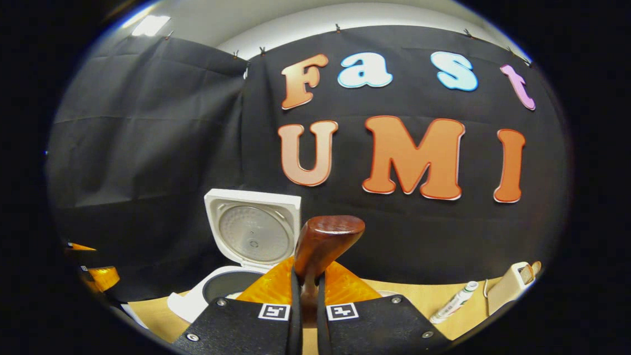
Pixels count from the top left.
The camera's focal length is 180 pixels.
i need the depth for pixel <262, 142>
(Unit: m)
0.871
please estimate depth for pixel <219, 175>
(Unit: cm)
99.2
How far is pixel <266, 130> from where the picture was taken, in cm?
85.2
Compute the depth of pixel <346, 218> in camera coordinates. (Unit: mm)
87
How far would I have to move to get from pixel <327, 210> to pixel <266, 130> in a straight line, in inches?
21.2
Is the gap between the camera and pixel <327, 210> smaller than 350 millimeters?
No.
